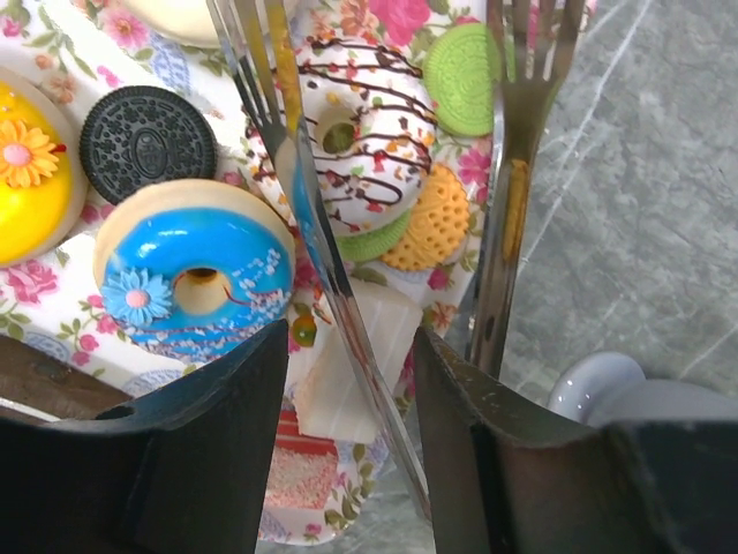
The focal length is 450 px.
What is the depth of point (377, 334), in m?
0.182
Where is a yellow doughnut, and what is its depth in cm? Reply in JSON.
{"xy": [42, 189], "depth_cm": 14.2}
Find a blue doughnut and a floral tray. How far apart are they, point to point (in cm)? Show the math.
Blue doughnut: at (249, 262), depth ~ 15.3 cm
Floral tray: at (81, 49), depth ~ 15.9 cm
Gap in the image plane ~ 9.9 cm
Depth gap = 15.9 - 15.3 = 0.6 cm
Total distance = sqrt(gap in the image plane**2 + depth gap**2) = sqrt(9.9**2 + 0.6**2) = 9.9 cm
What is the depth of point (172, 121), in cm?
16.0
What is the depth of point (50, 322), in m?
0.180
